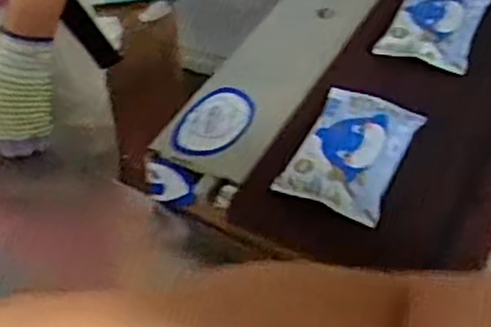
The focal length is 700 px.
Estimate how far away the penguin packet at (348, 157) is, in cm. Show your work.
Edges: (381, 98), (329, 208)
True span ≈ 10.8 cm
Span in pixels = √((381 − 329)² + (208 − 98)²) = 122 px
Depth = focal length × true span ÷ span in pixels = 700 × 10.8 ÷ 122 = 62.0 cm
